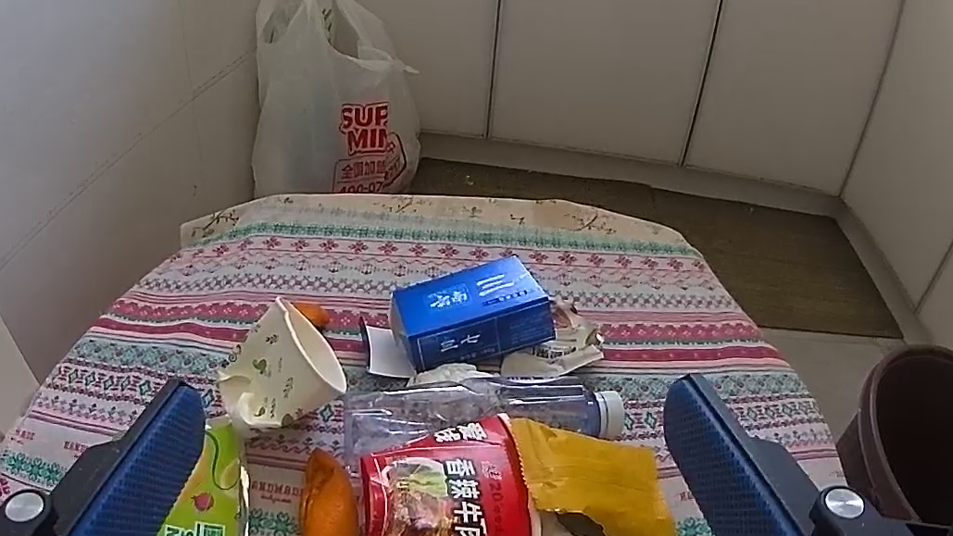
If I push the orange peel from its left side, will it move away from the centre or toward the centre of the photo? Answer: toward the centre
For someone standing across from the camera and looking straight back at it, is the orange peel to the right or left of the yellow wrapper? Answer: right
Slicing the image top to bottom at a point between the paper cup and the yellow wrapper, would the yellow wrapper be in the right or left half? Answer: right
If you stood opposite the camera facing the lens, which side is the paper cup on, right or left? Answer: right
